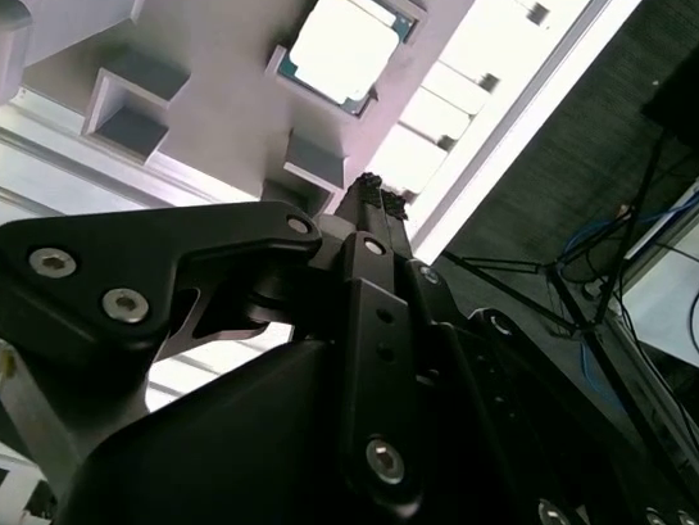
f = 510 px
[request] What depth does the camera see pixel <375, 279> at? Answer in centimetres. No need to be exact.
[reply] Its depth is about 11 cm.
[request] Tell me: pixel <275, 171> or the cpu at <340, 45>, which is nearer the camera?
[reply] Should be the cpu at <340, 45>.
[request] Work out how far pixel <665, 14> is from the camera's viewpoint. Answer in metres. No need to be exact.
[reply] 1.02 m.
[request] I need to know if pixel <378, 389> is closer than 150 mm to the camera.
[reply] Yes.
